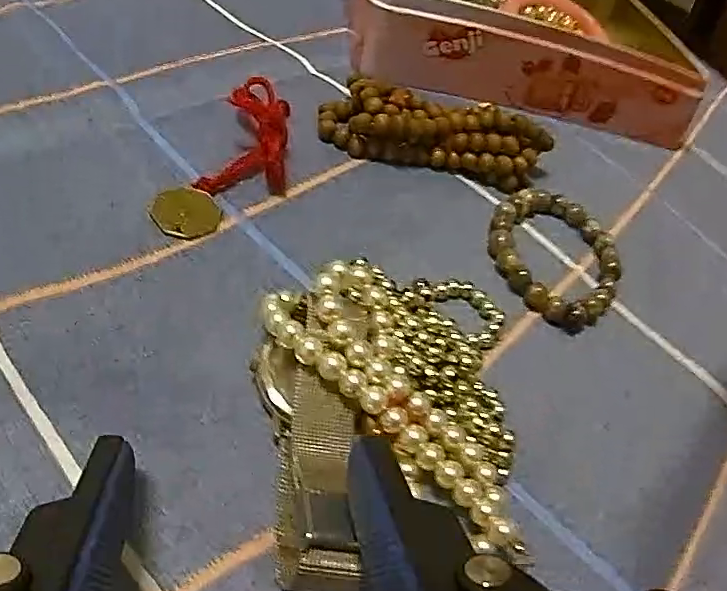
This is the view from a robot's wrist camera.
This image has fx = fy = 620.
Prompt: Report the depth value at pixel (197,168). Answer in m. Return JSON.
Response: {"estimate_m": 0.207}

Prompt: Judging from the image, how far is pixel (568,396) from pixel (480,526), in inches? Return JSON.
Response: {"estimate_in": 2.5}

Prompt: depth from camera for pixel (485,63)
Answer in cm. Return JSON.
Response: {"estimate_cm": 27.7}

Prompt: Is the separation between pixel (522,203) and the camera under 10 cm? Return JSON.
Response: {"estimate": false}

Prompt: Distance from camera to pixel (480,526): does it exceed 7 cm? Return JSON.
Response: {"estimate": true}

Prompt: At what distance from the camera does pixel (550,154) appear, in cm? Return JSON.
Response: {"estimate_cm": 27.5}

